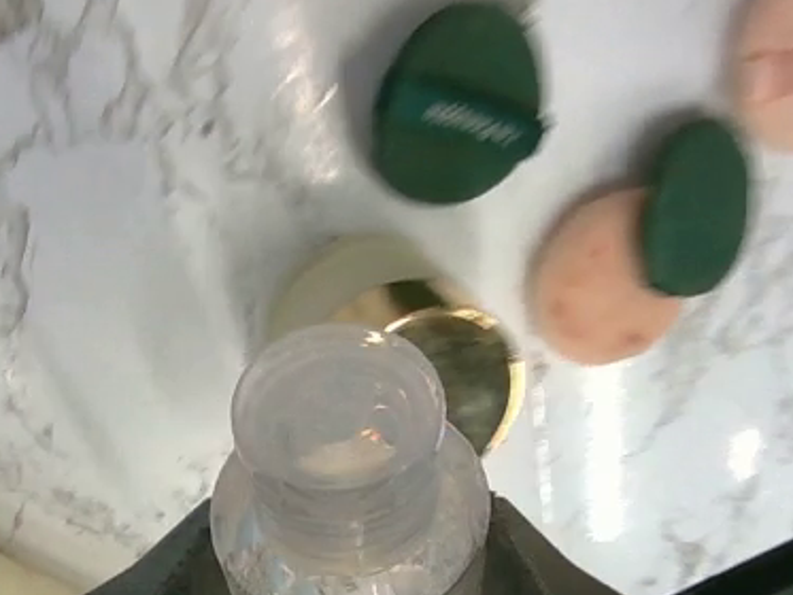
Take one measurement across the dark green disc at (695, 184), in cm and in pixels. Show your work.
Real span ≈ 5.0 cm
Endpoints: (690, 294), (699, 120)
Apparent span = √((699 - 690)² + (294 - 120)²) = 174 px
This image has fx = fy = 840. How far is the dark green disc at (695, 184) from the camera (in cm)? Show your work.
Distance from the camera = focal length · real span / apparent span = 840 · 5.0 / 174 = 24.1 cm
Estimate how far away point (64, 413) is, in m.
0.224
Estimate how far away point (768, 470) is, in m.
0.358
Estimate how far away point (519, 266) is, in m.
0.251
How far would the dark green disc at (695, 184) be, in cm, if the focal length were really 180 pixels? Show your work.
Distance from the camera = focal length · real span / apparent span = 180 · 5.0 / 174 = 5.2 cm
